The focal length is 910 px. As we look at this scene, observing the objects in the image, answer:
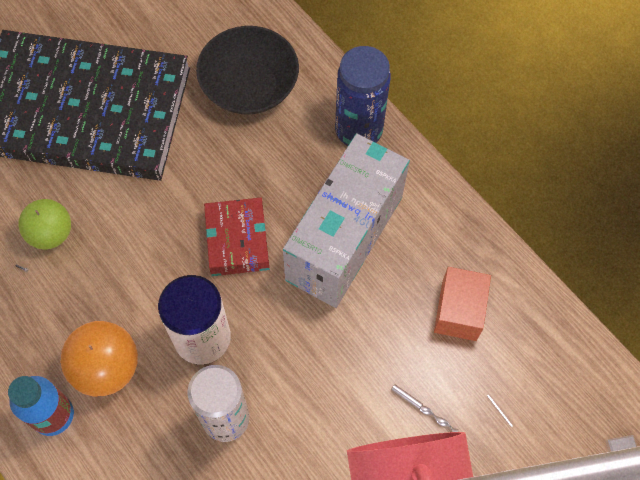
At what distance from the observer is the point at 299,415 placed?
1020 millimetres

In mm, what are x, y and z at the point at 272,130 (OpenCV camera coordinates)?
(-61, -140, 1163)

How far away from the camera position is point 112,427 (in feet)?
3.32

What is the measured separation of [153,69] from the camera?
1.17m

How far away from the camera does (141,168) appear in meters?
1.11

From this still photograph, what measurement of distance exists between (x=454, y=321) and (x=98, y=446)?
16.44 inches

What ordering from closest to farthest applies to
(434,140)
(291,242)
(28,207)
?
1. (291,242)
2. (28,207)
3. (434,140)

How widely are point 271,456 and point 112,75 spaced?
20.51 inches

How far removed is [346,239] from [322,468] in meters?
0.25

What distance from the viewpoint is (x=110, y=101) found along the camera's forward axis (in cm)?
114.6

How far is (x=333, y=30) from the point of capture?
2.00 m

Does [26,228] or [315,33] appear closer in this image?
[26,228]

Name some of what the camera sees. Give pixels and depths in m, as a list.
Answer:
- bowl (247,69): 1.194 m

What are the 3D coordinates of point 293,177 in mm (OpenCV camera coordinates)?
(-33, -78, 1137)

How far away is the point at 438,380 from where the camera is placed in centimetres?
103.7

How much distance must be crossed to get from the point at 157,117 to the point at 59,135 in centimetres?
12.2

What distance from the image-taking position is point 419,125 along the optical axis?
6.274ft
